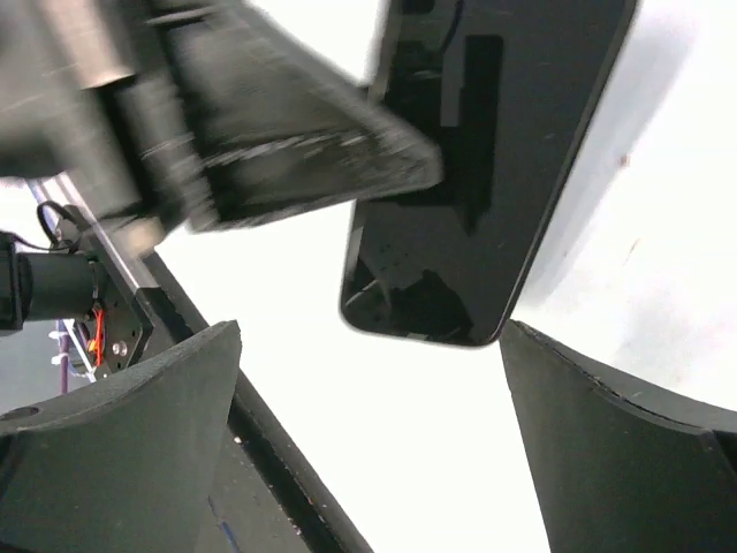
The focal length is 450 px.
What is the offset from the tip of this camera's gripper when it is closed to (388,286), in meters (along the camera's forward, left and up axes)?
(0.034, -0.007, 0.014)

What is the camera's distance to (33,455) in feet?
0.198

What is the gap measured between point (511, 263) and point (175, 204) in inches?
4.72

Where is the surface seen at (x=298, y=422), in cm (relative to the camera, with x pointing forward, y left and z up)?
(29.8, 5.0, -9.5)

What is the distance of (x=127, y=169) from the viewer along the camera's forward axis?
0.412 feet

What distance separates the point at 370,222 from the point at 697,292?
5.25 inches

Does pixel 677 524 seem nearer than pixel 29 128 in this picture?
Yes

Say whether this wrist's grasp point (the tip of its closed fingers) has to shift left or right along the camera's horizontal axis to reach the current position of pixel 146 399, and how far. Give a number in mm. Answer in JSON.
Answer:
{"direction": "left", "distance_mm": 44}

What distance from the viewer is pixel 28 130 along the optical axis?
0.407ft

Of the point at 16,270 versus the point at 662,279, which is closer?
the point at 662,279

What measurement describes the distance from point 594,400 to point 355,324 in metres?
0.118

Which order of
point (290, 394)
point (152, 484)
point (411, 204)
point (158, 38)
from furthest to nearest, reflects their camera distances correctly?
1. point (290, 394)
2. point (411, 204)
3. point (158, 38)
4. point (152, 484)

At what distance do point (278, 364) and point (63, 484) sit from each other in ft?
0.805

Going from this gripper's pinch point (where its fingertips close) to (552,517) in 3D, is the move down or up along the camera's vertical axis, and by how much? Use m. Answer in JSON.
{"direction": "down", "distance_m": 0.041}

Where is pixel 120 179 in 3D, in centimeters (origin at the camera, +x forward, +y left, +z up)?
(12.4, 7.0, 2.8)

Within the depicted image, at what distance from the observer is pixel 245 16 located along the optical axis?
0.403ft

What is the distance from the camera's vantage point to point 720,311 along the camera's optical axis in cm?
17.4

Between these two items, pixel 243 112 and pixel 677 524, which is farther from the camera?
pixel 243 112

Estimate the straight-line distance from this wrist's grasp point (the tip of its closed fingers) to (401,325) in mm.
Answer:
42

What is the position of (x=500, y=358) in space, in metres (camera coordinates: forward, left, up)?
(0.223, -0.063, -0.039)

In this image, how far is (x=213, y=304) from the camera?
1.142 feet

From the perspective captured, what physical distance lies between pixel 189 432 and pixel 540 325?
0.161 meters

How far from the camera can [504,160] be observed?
157mm

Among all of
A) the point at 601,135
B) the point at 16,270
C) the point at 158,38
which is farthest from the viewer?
the point at 16,270

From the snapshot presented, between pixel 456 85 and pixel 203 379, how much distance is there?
0.119 m

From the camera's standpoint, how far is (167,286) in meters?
0.384

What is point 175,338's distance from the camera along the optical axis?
1.189ft
